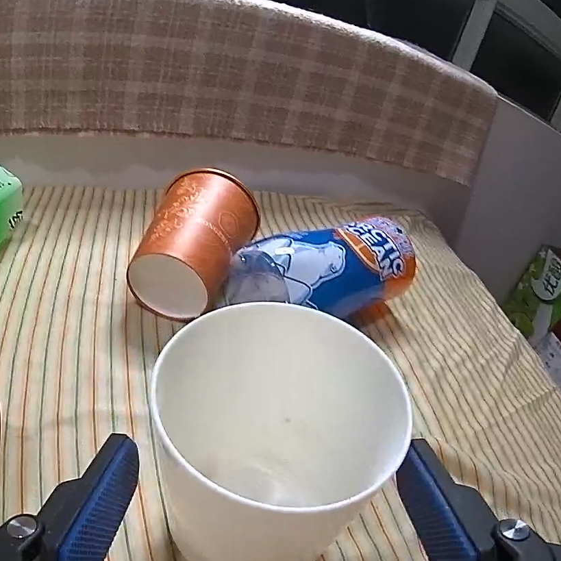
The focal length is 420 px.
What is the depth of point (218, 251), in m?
0.245
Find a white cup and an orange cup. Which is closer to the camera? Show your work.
White cup: pixel (279, 412), depth ≈ 16.4 cm
Orange cup: pixel (206, 216), depth ≈ 24.6 cm
Depths: 16.4 < 24.6
Answer: white cup
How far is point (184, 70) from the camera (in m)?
0.292
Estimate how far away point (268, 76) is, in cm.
31.6
